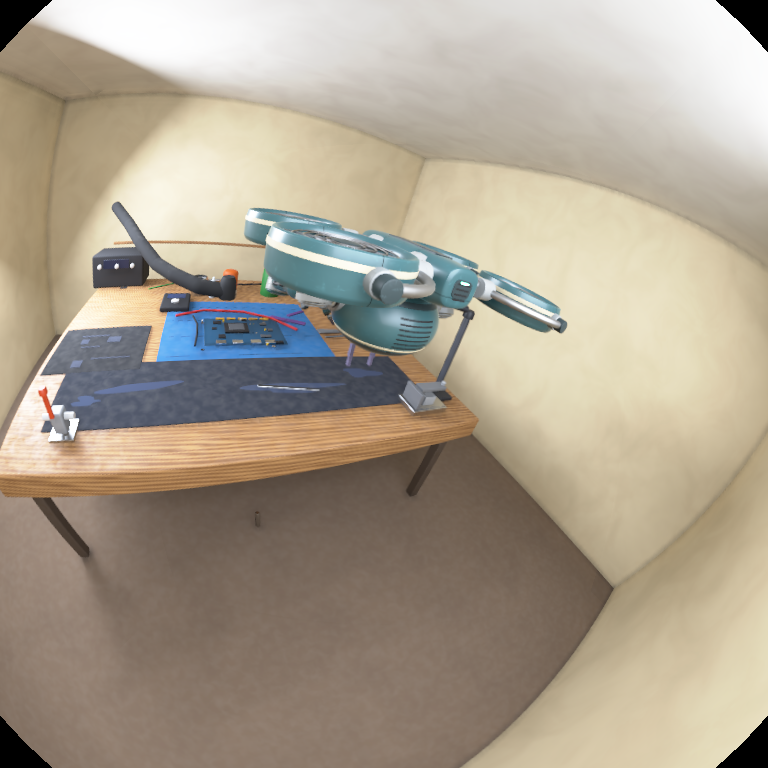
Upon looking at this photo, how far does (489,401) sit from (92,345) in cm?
286.6

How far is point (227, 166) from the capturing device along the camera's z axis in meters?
2.071

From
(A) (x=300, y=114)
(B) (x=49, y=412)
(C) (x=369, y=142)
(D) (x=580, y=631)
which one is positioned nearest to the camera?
(B) (x=49, y=412)

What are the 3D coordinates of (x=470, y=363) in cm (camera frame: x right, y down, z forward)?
(79.5, -18.8, 273.2)

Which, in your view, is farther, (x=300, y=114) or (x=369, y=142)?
(x=369, y=142)

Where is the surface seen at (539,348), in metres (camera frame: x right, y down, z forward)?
(1.198, -0.273, 2.138)

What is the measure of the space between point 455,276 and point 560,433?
197.5 cm

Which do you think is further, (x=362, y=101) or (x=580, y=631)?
(x=362, y=101)

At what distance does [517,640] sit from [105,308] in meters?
3.155

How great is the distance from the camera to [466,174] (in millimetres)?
2505

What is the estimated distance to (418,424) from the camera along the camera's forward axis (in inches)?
54.18

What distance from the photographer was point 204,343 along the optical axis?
53.56 inches

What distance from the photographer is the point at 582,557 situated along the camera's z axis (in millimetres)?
1735

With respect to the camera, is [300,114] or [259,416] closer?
[259,416]

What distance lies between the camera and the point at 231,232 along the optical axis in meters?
2.494

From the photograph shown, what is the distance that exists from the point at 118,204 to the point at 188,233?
86.3 centimetres

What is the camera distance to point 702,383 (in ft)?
3.676

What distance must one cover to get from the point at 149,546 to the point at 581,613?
2.570 meters

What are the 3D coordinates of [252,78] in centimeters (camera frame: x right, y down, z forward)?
(-93.7, -217.8, 124.4)

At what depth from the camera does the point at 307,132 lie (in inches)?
87.08

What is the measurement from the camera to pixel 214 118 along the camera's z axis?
169.9 centimetres

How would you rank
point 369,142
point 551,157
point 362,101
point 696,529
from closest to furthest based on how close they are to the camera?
point 696,529, point 551,157, point 362,101, point 369,142

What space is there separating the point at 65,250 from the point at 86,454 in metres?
2.704
